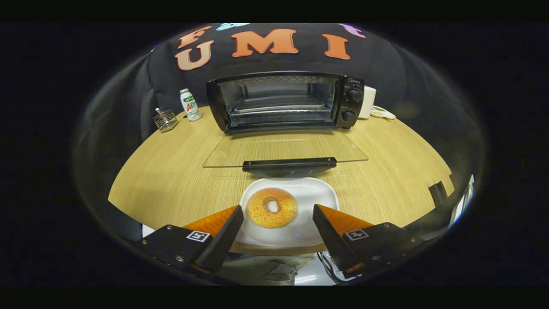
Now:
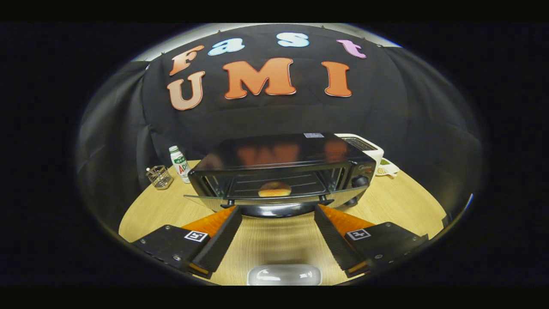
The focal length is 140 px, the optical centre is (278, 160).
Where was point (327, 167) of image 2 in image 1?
[323, 81]
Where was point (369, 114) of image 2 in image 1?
[368, 76]
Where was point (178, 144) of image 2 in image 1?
hidden
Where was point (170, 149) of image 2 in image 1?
[182, 94]
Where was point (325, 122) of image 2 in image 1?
hidden
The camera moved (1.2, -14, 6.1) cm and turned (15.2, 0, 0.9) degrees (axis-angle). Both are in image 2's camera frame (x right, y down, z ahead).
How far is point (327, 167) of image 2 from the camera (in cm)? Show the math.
In image 1: (323, 81)
Lens distortion: too large to triangulate
Estimated depth ≈ 22.8 cm
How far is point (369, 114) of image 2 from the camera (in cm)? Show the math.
In image 1: (368, 76)
Lens distortion: too large to triangulate
Estimated depth ≈ 74.9 cm
